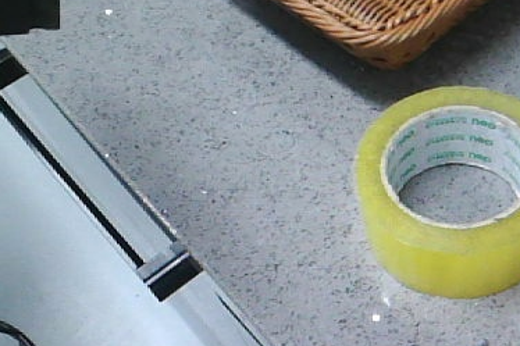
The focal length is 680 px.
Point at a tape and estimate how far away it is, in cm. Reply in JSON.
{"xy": [488, 129], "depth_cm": 38.4}
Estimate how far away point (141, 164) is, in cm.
44.4
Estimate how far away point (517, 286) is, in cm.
36.9
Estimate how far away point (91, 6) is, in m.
0.54
